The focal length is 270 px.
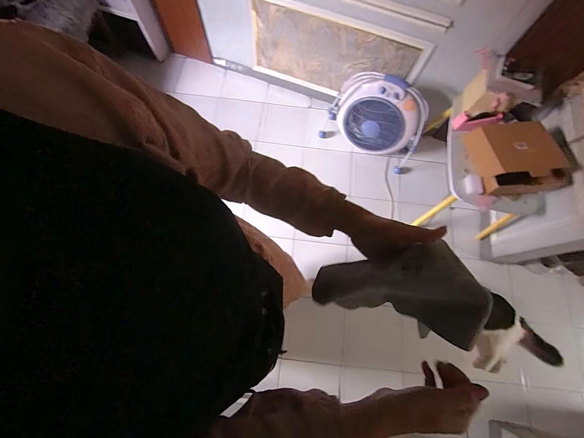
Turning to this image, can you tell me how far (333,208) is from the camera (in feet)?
1.25

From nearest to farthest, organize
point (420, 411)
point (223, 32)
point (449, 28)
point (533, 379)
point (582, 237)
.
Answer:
point (420, 411)
point (582, 237)
point (449, 28)
point (533, 379)
point (223, 32)

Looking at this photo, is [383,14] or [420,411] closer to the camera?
[420,411]

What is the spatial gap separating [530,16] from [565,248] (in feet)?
3.18

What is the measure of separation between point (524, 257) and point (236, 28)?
6.876ft

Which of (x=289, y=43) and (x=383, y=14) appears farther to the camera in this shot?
(x=289, y=43)

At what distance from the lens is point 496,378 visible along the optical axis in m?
1.37

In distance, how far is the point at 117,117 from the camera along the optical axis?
0.19 metres

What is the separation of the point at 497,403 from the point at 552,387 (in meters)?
0.29

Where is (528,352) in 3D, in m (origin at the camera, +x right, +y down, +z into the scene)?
(1.249, 0.704, 1.407)

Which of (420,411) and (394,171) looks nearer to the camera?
(420,411)

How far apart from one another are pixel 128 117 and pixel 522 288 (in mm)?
1974

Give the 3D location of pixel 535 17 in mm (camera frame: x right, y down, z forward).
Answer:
(964, -798, 1056)

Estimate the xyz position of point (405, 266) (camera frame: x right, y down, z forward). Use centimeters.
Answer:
(13.6, 5.7, 31.9)

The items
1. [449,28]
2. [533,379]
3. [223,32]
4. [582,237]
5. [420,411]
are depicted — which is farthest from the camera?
[223,32]

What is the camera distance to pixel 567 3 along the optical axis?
1.00 meters

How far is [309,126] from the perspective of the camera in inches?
71.05

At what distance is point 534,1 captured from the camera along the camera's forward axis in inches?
39.78

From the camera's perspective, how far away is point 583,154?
1104 millimetres

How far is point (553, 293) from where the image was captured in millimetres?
1488

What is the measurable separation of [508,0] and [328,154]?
41.83 inches

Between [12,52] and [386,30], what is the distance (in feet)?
5.25

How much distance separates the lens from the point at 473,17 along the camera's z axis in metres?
1.14
